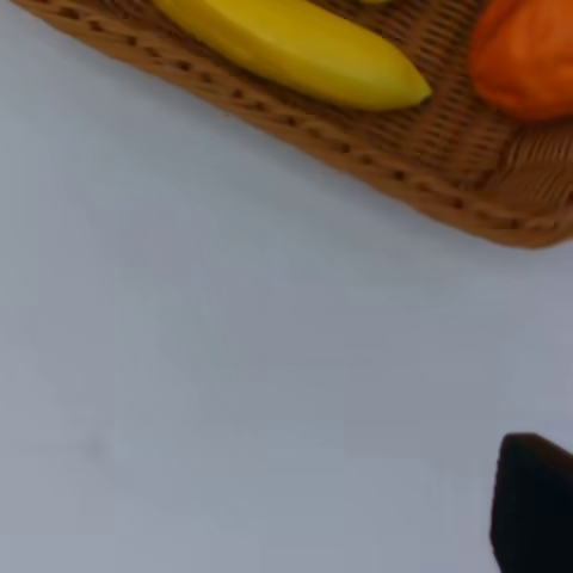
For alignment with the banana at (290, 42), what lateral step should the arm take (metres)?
About 0.041 m to the right, I think.
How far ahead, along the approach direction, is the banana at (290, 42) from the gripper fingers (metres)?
0.246 m along the approach axis.
